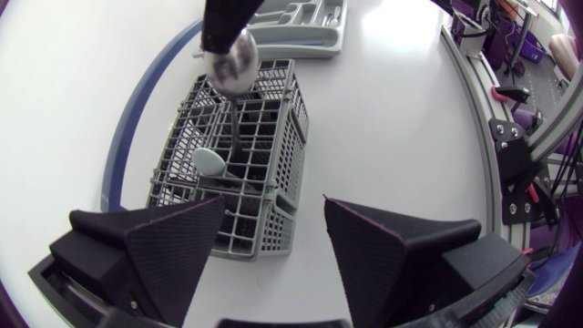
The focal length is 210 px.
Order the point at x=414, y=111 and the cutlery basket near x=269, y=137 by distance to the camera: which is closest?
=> the cutlery basket near x=269, y=137
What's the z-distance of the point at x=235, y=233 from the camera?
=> about 15.3 centimetres
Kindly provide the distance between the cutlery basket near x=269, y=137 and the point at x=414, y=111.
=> about 24.8 centimetres
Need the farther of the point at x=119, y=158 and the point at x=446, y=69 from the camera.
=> the point at x=446, y=69
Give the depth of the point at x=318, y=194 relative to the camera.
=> about 26.9 centimetres
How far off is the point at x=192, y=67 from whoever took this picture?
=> about 52.8 centimetres
